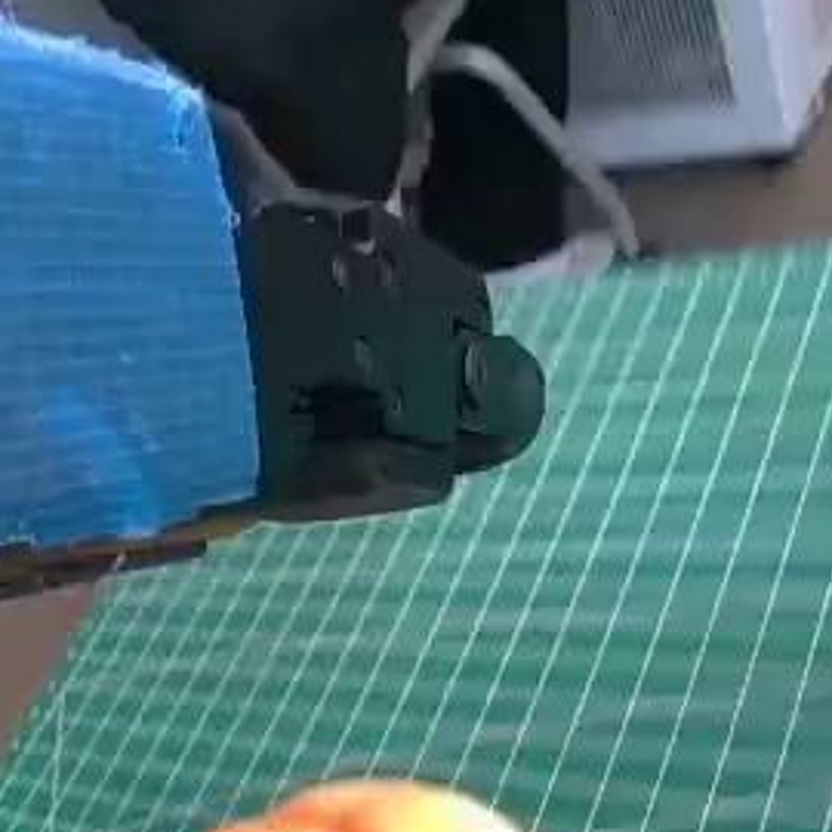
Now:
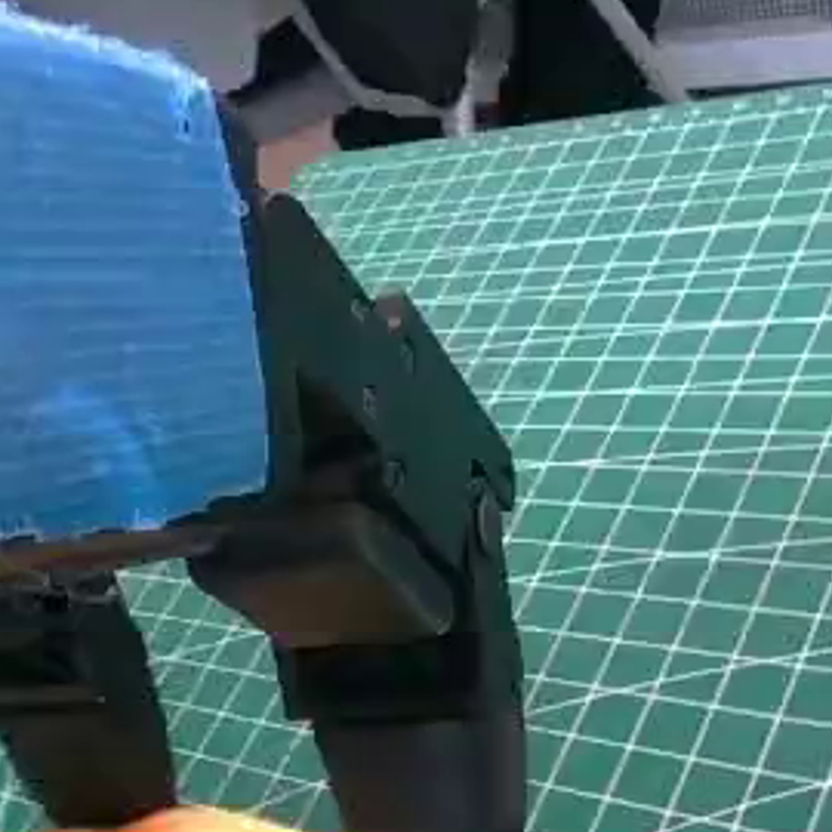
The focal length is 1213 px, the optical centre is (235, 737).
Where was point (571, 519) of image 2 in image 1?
[552, 670]
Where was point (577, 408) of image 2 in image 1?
[548, 563]
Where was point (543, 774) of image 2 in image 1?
out of view
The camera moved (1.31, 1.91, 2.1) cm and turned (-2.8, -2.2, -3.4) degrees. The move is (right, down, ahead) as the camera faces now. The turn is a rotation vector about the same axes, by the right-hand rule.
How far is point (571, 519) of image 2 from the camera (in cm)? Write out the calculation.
Same point in image 1: (552, 670)
Lens distortion: small
With the camera's turn undone = (552, 670) rotated by (2.8, 2.2, 3.4) degrees = (609, 630)
Disparity in y = 630 − 519 = 111 px
Pixels from centre = 630 − 737 = -107 px
Depth = (focal length × move down − pixels from centre × move ahead) ÷ disparity = (1213 × 1.91 − (-107) × 2.1) ÷ 111 = (2316.83 − (-224.7)) ÷ 111 = 2541.53 ÷ 111 = 22.9 cm
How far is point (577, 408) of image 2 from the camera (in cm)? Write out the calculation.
Same point in image 1: (548, 563)
Lens distortion: small
With the camera's turn undone = (548, 563) rotated by (2.8, 2.2, 3.4) degrees = (613, 521)
Disparity in y = 521 − 408 = 113 px
Pixels from centre = 521 − 737 = -216 px
Depth = (focal length × move down − pixels from centre × move ahead) ÷ disparity = (1213 × 1.91 − (-216) × 2.1) ÷ 113 = (2316.83 − (-453.6)) ÷ 113 = 2770.43 ÷ 113 = 24.5 cm
